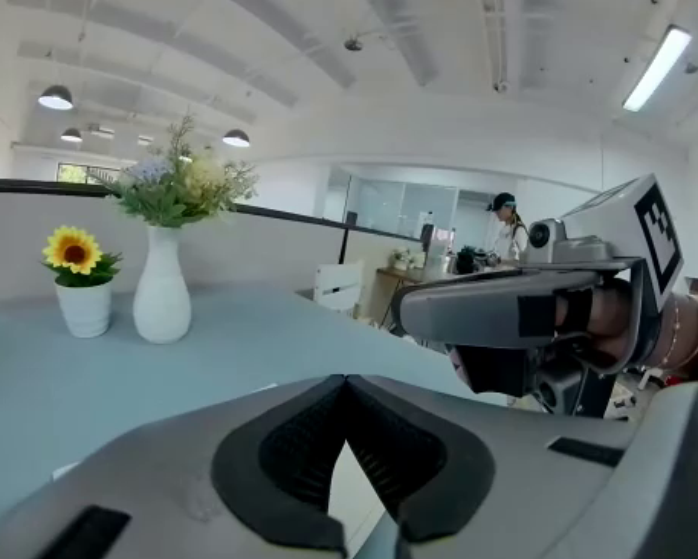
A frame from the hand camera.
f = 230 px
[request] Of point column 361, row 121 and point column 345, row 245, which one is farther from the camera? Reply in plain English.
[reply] Checking point column 345, row 245 against point column 361, row 121, the farther from the camera turns out to be point column 361, row 121.
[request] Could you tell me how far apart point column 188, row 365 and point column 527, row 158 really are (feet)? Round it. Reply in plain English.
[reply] The distance of point column 188, row 365 from point column 527, row 158 is about 13 feet.
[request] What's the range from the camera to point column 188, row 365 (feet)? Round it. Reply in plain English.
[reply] In camera coordinates, point column 188, row 365 has a depth of 1 foot.
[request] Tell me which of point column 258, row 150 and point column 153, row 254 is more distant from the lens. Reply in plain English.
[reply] Between point column 258, row 150 and point column 153, row 254, the greater distance from the camera belongs to point column 258, row 150.
